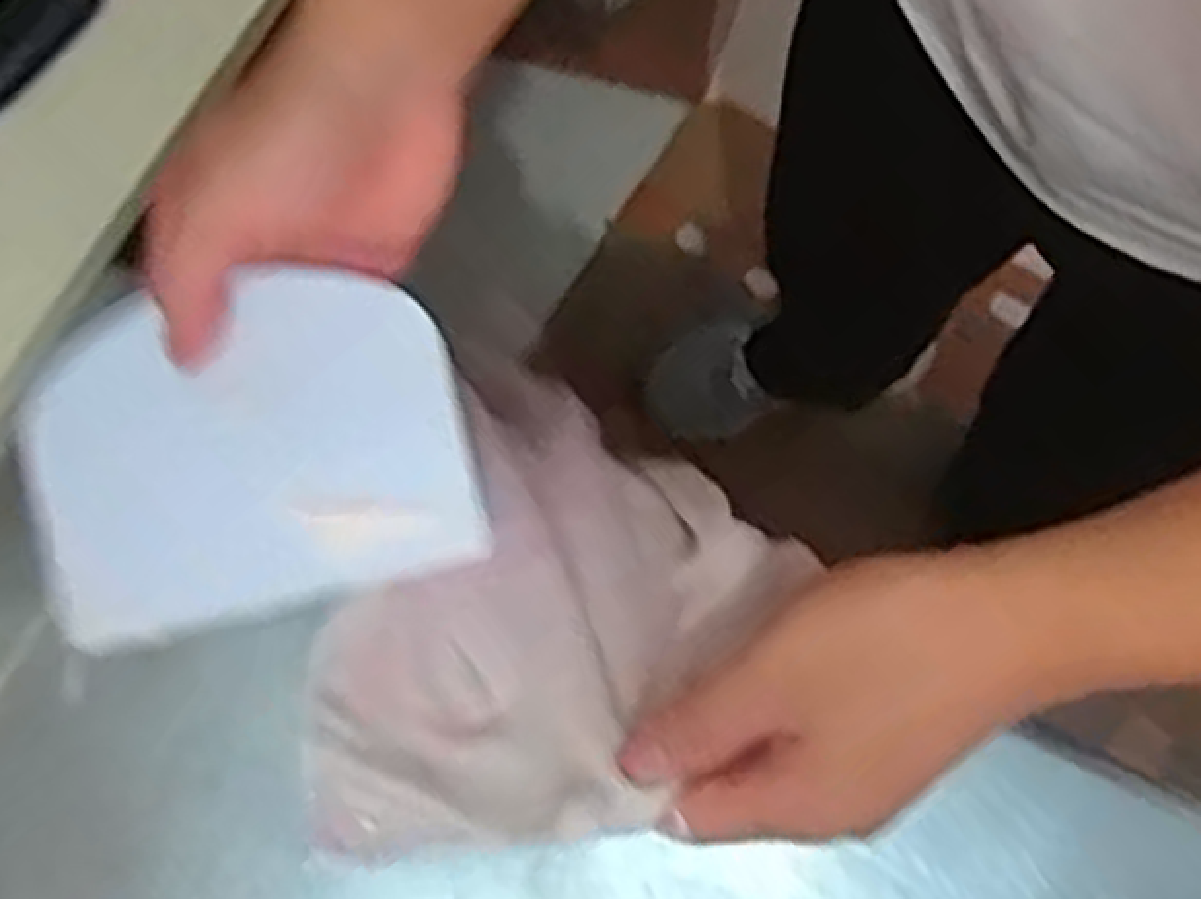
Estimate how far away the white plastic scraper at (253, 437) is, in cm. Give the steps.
Endpoints: (28, 504), (463, 407)
Real size ≈ 12.9 cm
Size in the image = √((463 - 28)² + (504 - 407)²) = 446 px
Focal length ≈ 1330 px
Distance from the camera = focal length · real size / size in the image = 1330 · 12.9 / 446 = 38.5 cm
